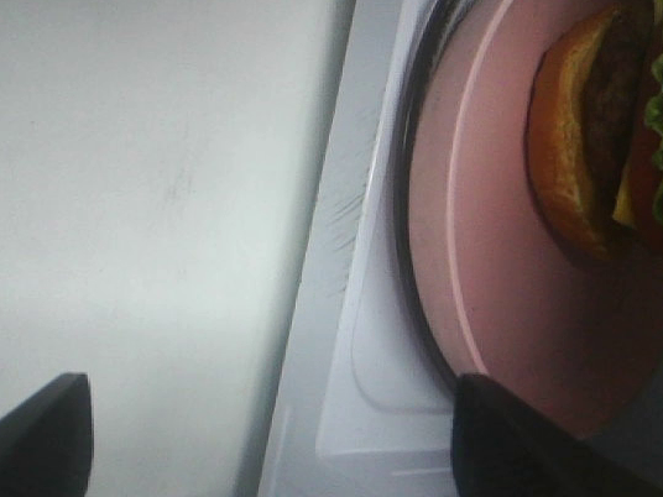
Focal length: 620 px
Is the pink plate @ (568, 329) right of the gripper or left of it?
Right

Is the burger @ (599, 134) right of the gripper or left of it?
Right

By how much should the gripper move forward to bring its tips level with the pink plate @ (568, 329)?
6.2 inches

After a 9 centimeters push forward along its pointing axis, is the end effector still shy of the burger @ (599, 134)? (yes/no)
Yes

